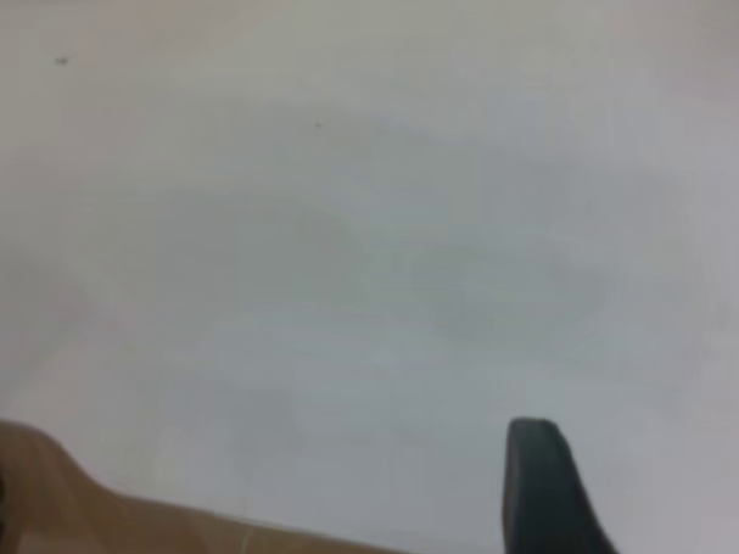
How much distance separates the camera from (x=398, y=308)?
0.448 m

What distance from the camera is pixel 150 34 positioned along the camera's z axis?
0.520 m

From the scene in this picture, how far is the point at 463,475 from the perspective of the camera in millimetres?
410

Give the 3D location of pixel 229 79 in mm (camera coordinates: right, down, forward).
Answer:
(-95, -134, 508)

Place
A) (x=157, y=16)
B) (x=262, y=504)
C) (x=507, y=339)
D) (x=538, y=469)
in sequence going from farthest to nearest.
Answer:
(x=157, y=16) > (x=507, y=339) > (x=262, y=504) > (x=538, y=469)

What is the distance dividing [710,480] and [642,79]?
27.5 cm

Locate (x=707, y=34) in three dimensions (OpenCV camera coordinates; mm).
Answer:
(245, -176, 546)

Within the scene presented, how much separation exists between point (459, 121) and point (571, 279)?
5.21 inches

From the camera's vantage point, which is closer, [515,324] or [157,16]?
[515,324]

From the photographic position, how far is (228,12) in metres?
0.531

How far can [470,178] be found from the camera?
488mm

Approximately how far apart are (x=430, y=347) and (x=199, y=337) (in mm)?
136

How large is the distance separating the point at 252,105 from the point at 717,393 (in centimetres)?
34.2

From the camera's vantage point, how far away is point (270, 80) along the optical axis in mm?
510

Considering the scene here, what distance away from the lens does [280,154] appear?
487 millimetres

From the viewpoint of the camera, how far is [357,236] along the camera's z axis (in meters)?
0.466

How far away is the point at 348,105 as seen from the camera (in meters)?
0.506

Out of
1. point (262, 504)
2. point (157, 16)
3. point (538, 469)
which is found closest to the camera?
point (538, 469)

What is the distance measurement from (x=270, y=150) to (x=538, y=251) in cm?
18.5

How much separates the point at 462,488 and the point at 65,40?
395 millimetres

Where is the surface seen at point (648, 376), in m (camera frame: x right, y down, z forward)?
(0.164, 0.059, 0.439)

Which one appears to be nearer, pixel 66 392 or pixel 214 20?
pixel 66 392
